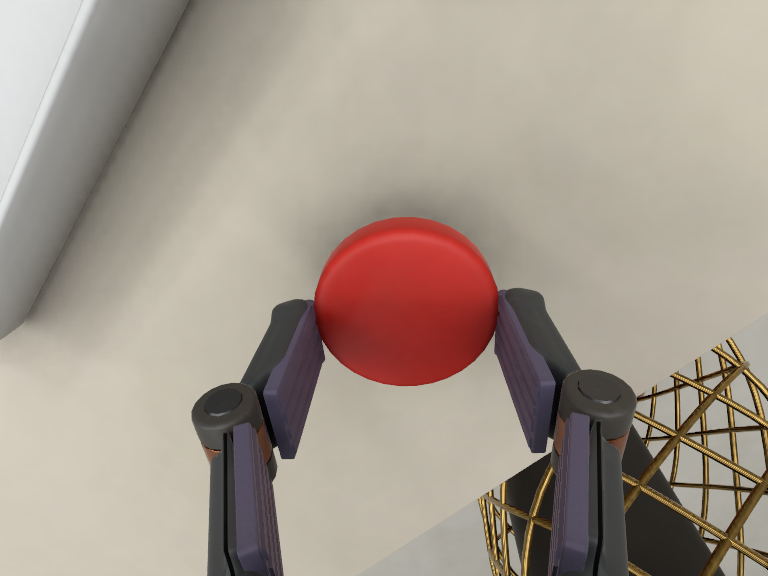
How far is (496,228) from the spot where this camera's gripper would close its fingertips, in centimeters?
7.2

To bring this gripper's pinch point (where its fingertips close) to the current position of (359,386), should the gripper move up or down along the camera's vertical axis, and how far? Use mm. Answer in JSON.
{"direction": "down", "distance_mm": 32}

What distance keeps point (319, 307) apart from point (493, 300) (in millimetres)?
54

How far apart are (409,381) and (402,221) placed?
0.185 feet

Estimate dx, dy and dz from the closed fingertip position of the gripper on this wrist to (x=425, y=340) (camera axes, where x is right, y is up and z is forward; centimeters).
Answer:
(0.6, 0.1, 0.7)

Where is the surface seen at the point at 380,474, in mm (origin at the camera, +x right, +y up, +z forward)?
(-2, -109, 254)

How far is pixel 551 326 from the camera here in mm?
118

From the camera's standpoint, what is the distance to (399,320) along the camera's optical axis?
0.455 ft

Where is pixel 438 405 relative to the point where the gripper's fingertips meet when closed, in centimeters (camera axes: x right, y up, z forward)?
(2.1, -4.3, 9.1)

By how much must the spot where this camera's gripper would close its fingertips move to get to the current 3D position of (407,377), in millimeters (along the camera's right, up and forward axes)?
(1, -13, 15)

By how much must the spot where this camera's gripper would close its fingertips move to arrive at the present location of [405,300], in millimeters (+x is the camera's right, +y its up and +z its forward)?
(0, 14, 0)

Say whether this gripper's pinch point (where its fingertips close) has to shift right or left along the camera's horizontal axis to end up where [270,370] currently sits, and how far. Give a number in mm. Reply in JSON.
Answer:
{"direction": "left", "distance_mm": 36}

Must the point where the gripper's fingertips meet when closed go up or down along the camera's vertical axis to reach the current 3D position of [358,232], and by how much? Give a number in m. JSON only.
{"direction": "up", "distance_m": 0.035}

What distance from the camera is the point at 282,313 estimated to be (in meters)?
0.133

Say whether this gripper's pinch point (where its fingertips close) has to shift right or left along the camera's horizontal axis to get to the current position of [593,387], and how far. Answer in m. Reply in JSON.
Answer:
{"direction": "right", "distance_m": 0.039}

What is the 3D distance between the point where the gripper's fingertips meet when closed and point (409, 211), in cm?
6.4

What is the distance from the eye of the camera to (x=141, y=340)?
0.213 m

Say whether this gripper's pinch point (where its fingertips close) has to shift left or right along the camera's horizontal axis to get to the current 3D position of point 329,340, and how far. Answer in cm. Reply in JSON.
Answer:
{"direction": "left", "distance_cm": 2.5}

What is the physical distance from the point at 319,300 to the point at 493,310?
0.055 m

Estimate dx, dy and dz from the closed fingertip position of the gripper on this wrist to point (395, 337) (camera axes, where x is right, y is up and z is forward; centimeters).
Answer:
(-0.3, 0.2, 0.7)
